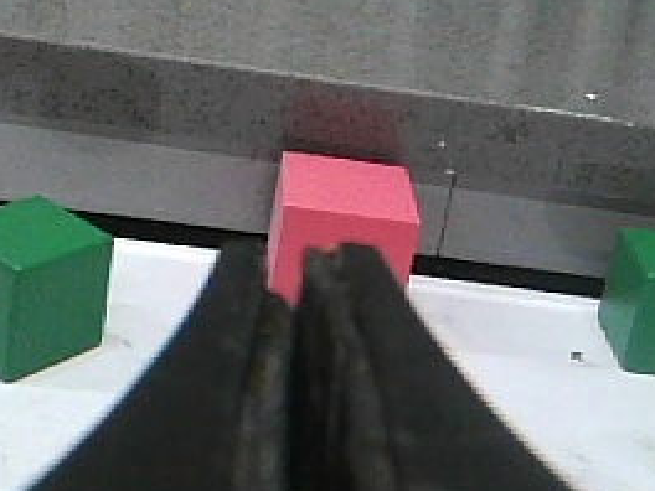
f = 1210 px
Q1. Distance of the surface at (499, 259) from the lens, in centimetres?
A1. 61.3 centimetres

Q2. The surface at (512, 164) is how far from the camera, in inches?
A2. 23.1 inches

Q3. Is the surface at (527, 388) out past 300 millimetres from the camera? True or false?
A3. true

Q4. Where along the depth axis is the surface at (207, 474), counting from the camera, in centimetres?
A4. 7.8 centimetres

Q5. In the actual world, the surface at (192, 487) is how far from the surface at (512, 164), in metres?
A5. 0.522 metres

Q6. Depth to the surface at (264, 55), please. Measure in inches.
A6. 22.9 inches

